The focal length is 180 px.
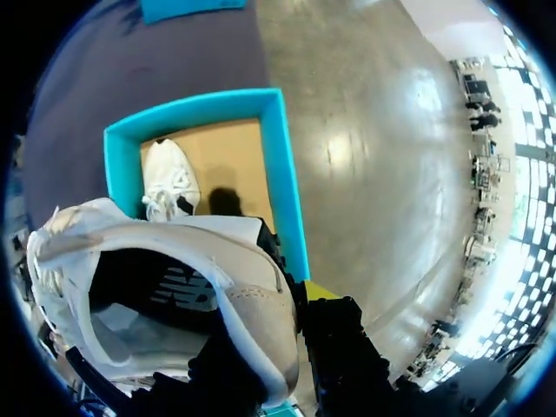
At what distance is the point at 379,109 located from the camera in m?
1.525

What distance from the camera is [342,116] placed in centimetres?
136.7

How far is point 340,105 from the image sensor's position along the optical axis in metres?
1.339

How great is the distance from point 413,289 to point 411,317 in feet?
3.937

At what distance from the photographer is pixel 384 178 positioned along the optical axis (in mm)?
1693

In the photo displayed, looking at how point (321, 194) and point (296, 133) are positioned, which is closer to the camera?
point (296, 133)

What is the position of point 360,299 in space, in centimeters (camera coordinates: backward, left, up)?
(-192.7, -85.5, -103.7)

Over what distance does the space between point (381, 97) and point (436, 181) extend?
1768 mm

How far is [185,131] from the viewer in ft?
1.021

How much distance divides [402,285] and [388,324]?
898 mm

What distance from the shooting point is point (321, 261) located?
60.59 inches

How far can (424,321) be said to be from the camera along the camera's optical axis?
370.7cm

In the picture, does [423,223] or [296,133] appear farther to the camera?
[423,223]

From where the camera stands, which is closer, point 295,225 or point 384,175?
point 295,225

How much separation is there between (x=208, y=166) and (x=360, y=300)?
221.0 centimetres

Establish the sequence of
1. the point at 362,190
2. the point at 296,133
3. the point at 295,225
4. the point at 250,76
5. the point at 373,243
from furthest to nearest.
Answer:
1. the point at 373,243
2. the point at 362,190
3. the point at 296,133
4. the point at 250,76
5. the point at 295,225

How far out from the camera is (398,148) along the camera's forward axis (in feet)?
5.680

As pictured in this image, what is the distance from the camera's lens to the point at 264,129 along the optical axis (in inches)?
13.88

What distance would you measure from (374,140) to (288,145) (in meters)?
1.656

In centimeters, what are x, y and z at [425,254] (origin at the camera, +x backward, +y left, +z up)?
(-252.7, -237.7, -72.8)

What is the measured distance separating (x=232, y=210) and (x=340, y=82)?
1.587 metres

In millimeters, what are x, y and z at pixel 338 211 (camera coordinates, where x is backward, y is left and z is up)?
(-1517, -407, 18)

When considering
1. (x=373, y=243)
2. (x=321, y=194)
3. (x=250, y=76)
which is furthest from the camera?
(x=373, y=243)
